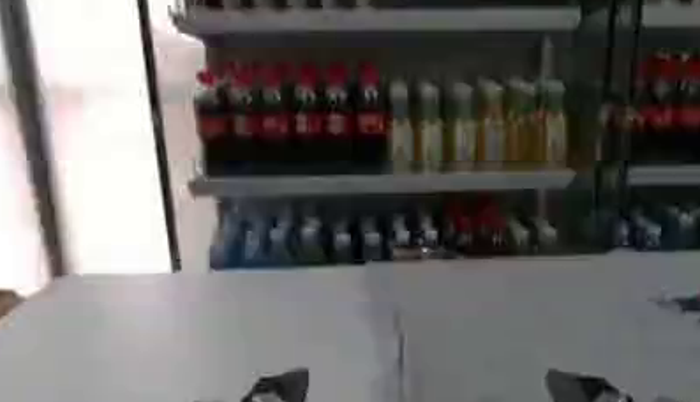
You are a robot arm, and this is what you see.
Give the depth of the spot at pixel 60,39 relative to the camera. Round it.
I'd estimate 191 cm.
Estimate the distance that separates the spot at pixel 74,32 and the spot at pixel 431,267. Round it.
About 171 cm apart.
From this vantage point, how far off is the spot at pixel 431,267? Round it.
Roughly 59 cm.
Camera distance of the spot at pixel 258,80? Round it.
That's 136 cm.
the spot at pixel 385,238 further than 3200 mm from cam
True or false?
False
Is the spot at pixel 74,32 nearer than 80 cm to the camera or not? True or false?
False
